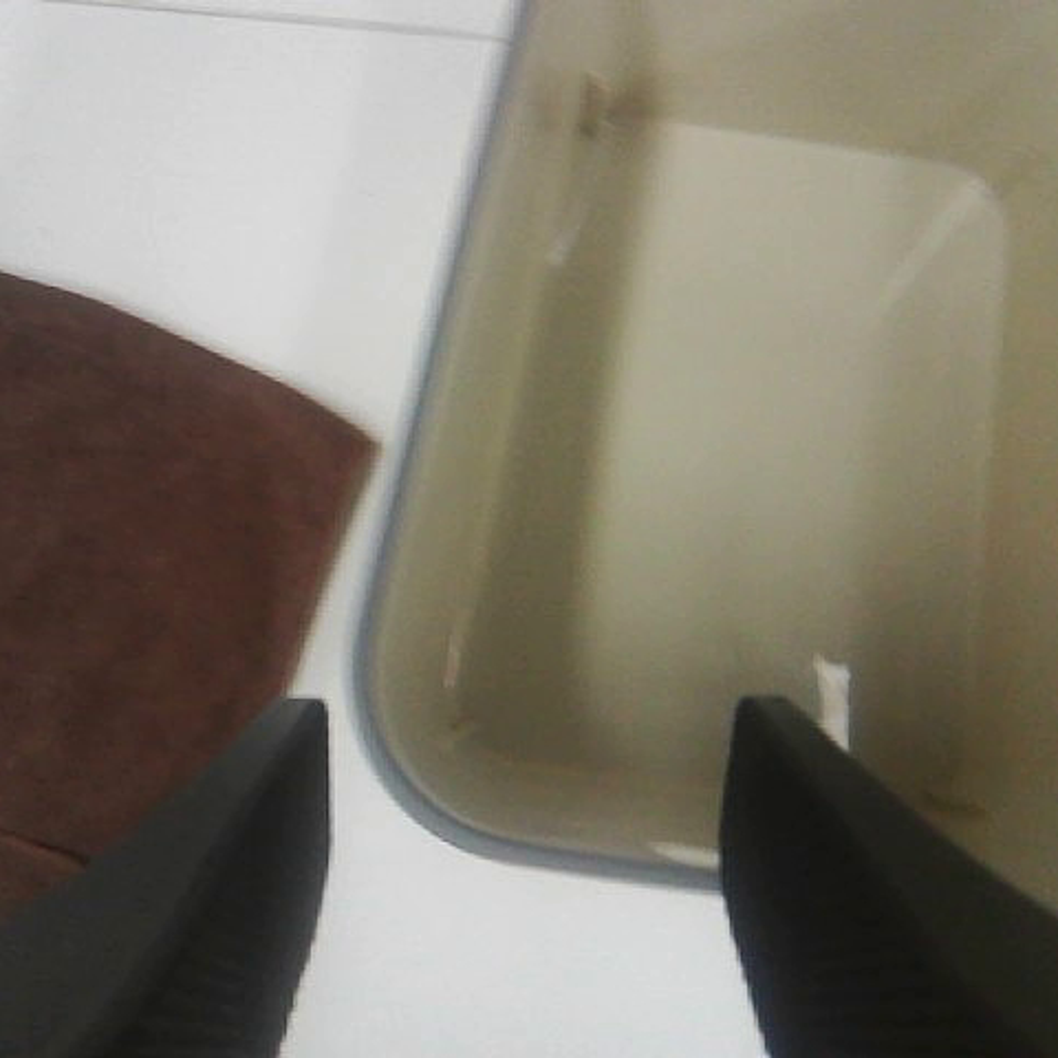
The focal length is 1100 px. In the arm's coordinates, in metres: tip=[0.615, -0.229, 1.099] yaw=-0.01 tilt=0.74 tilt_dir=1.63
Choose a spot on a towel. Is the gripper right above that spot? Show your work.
Towel: at (23, 554)
Where the gripper would land: (554, 869)
Offset right in the image ≈ -0.199 m
Offset up in the image ≈ 0.114 m
Image right, in the arm's axes = (cos(yaw), sin(yaw)) = (cos(-0.01), sin(-0.01)) = (1.000, -0.010)
Image up, in the arm's axes = (-sin(yaw), cos(yaw)) = (0.010, 1.000)
Move = offset right · image right + offset up · image up = -0.199 · (1.000, -0.010) + 0.114 · (0.010, 1.000) = (-0.198, 0.116) m
New position = tip + move = (0.615, -0.229) + (-0.198, 0.116) = (0.417, -0.113) m
Distance to move = √((-0.198)² + 0.116²) = 0.229 m
Lined up (within 0.02 m)? 0.229 ≥ 0.02, so no
